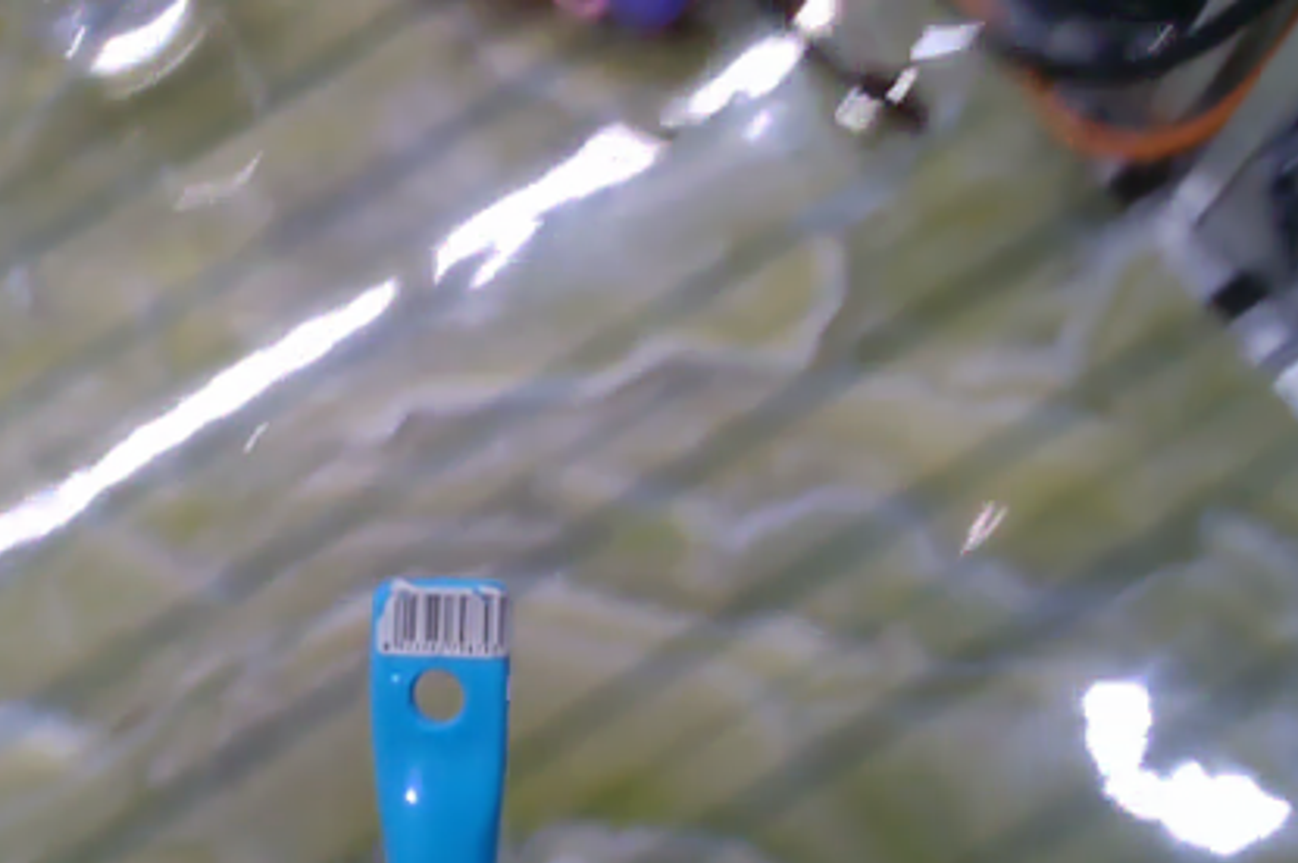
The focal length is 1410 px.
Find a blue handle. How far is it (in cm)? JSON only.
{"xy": [442, 614], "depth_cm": 16.2}
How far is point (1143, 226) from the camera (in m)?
0.368
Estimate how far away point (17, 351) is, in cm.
39.4
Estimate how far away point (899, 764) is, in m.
0.340
